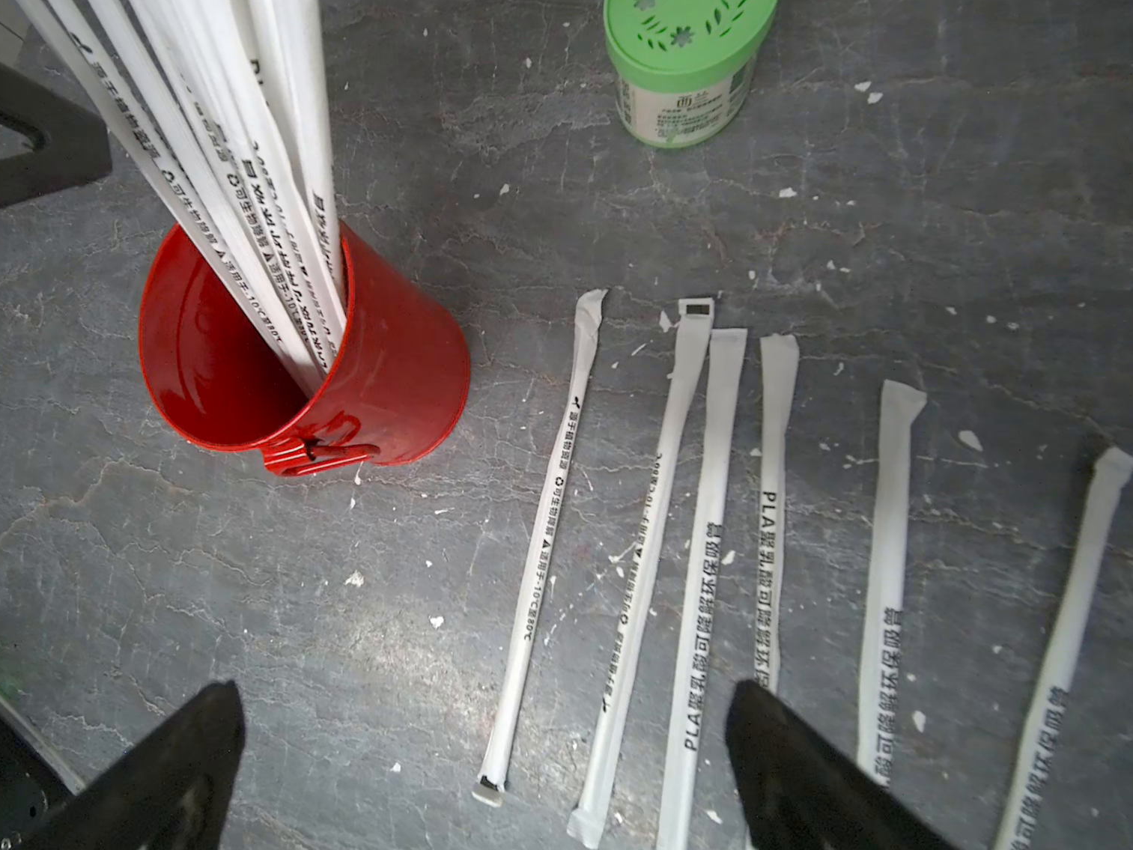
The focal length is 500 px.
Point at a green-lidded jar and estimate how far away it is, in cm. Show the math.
Location: (685, 20)
Edges: (610, 58), (755, 58)
Span in pixels = 755 - 610 = 145 px
Physical span: about 5.8 cm
Depth = focal length * physical span / span in pixels = 500 * 5.8 / 145 = 20.0 cm
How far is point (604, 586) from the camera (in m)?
0.24
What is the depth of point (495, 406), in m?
0.26
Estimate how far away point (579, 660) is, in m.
0.24
